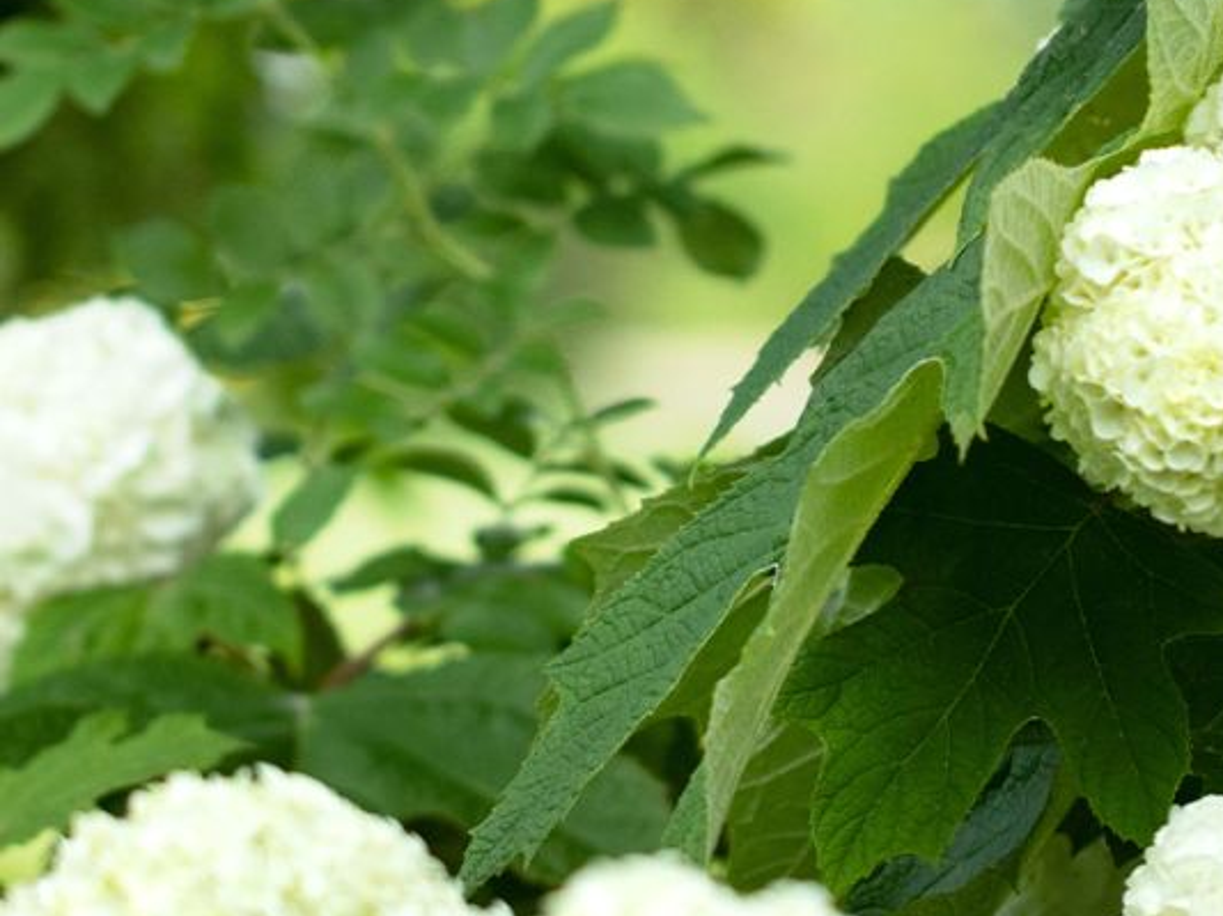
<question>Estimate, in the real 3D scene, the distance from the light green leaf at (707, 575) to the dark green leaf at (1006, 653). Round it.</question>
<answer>About 3 in</answer>
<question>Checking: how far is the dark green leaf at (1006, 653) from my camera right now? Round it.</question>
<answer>About 41 in</answer>
